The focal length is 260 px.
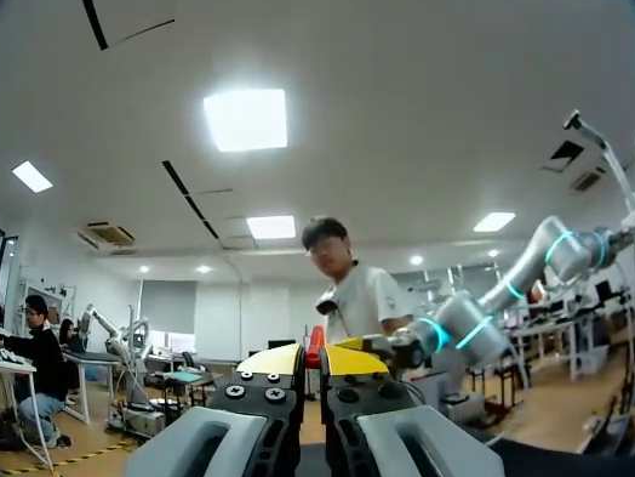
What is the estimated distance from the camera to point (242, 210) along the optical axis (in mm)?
2968

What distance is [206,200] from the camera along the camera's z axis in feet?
8.795

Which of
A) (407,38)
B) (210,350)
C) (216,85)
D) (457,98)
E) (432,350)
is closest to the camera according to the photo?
(432,350)

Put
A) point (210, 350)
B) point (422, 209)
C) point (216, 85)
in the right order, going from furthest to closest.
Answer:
point (210, 350) → point (422, 209) → point (216, 85)

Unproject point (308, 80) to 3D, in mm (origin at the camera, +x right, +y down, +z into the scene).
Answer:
(-60, -1055, 1487)

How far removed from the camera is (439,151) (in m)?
2.199

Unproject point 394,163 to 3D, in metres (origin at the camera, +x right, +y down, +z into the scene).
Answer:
(0.758, -0.738, 2.372)

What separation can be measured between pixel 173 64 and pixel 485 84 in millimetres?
2258

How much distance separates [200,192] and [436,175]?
2.580m

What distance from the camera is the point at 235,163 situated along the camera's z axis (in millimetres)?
2193

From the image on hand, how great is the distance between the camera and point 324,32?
3.782 feet

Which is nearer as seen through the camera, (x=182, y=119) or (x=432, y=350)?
(x=432, y=350)

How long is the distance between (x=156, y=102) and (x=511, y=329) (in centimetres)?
598.9

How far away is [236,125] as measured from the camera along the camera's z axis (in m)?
1.735

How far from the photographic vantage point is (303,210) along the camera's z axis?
10.097ft

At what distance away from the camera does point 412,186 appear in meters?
2.745

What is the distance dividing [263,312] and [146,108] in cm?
420.6

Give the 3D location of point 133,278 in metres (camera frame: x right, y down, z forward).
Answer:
(-4.236, 0.938, 4.781)

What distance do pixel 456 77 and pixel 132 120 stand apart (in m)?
2.503

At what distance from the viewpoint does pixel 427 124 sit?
1.891 metres

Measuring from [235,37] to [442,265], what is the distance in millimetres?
5386

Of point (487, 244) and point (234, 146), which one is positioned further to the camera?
point (487, 244)

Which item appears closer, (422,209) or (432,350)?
(432,350)
